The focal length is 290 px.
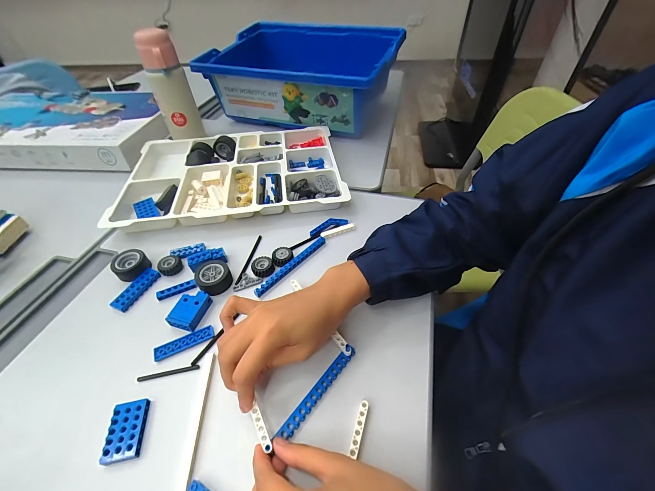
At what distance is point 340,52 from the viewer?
2.395 ft

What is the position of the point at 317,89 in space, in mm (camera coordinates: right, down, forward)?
(-19, -304, 566)

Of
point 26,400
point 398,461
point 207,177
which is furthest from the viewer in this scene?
point 207,177

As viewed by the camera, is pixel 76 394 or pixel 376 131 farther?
pixel 376 131

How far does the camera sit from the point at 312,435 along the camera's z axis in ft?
0.862

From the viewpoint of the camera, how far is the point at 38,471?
25.5 centimetres

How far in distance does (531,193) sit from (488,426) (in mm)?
267

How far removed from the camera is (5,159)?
1.923ft

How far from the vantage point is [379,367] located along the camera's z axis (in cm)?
30.4

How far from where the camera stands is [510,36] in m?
1.250

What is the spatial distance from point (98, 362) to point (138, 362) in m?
0.044

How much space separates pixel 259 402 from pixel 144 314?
0.629ft

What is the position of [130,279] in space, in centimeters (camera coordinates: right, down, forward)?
(-26.6, 4.6, 39.3)

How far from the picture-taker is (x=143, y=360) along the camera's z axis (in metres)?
0.317

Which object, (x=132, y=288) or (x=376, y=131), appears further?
(x=376, y=131)

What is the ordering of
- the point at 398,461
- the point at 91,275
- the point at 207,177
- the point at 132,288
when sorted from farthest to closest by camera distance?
the point at 207,177 > the point at 91,275 > the point at 132,288 > the point at 398,461

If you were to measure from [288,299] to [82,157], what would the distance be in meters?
0.572

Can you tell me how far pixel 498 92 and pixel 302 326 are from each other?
168.4cm

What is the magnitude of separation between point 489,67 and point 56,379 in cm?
178.5

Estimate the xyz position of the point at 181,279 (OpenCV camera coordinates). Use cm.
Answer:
(-19.9, 4.6, 39.7)

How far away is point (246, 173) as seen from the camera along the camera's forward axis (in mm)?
533

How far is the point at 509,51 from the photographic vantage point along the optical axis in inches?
50.90
